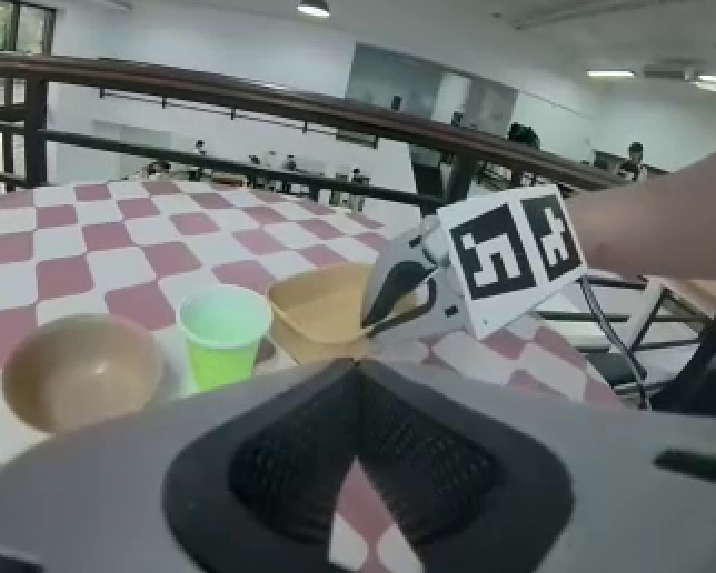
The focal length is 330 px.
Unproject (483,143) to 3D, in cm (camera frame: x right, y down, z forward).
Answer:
(37.0, -40.0, 87.1)

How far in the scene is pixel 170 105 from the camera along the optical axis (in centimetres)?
516.6

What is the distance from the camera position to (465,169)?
3.054ft

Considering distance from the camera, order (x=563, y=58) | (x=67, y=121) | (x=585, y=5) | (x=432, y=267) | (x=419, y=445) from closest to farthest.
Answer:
(x=419, y=445)
(x=432, y=267)
(x=585, y=5)
(x=67, y=121)
(x=563, y=58)

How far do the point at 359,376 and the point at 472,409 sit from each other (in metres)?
0.042

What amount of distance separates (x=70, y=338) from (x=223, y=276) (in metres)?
0.215

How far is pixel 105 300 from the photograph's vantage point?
33.1cm

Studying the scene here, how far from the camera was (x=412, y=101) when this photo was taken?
5884mm

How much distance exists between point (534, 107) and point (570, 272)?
7767 millimetres

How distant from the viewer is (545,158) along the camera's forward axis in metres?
0.912

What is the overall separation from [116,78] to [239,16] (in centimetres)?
571.5

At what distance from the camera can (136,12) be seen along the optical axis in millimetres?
4025

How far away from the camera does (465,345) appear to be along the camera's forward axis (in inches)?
17.08

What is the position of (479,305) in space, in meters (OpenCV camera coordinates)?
(0.074, 0.014, 0.205)

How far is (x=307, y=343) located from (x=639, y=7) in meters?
5.695

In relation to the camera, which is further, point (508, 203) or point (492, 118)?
point (492, 118)

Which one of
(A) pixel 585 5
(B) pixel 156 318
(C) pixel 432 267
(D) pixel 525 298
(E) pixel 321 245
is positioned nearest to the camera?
(D) pixel 525 298

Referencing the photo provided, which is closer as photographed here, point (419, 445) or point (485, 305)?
point (419, 445)

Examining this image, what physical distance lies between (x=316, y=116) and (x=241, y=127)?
566.5 cm

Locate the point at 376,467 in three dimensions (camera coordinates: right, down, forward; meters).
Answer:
(0.006, 0.058, 0.106)

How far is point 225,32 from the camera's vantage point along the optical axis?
14.930 ft

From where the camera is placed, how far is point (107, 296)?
0.336 metres

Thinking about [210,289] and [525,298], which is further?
[210,289]
